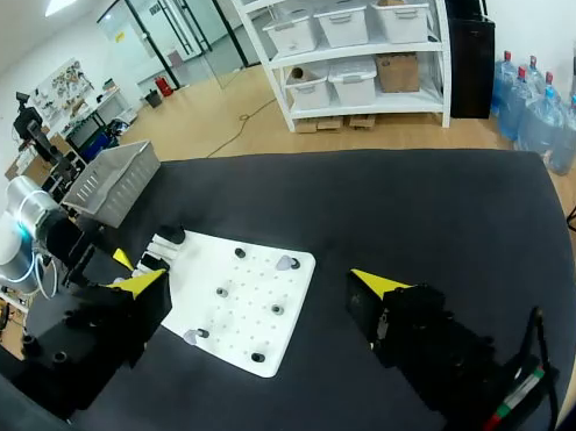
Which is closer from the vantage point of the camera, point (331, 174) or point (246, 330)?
point (246, 330)

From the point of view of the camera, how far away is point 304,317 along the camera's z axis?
0.260m

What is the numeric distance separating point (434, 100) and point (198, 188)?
1.562 metres

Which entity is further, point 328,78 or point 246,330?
point 328,78

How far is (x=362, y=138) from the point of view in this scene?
59.20 inches

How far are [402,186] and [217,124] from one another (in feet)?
7.587

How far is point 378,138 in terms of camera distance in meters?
1.461

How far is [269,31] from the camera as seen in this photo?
1171 millimetres

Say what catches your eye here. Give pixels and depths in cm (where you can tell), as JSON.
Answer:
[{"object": "box", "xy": [108, 179]}, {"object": "board", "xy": [248, 336], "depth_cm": 25.9}]

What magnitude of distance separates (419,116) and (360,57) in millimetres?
585

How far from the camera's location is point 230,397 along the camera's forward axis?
0.219m

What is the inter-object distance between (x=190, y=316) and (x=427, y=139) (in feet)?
5.081

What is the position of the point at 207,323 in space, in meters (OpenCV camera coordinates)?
(-0.099, 0.141, 0.282)

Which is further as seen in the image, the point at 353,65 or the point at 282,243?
the point at 353,65

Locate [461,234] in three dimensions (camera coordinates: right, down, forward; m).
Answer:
(0.213, 0.029, 0.247)

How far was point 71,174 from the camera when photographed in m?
1.532

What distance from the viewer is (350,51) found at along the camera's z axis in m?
1.135

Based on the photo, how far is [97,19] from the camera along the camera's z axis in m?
2.219
